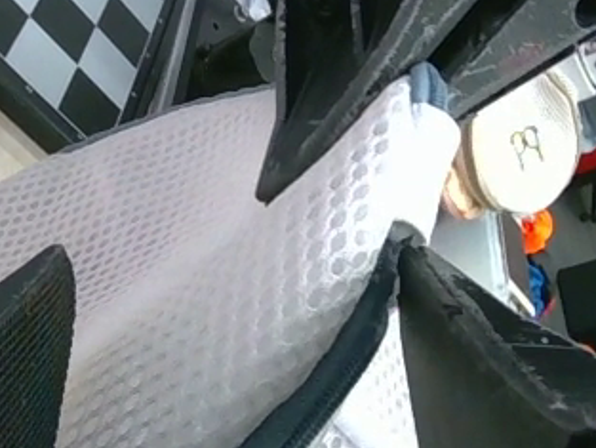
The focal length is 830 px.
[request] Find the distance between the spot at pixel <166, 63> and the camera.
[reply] 49 centimetres
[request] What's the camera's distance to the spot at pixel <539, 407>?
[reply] 8 centimetres
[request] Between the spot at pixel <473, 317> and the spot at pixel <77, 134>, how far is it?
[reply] 32 centimetres
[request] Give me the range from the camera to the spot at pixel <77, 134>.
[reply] 40 centimetres
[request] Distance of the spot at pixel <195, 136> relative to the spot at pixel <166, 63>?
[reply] 31 centimetres
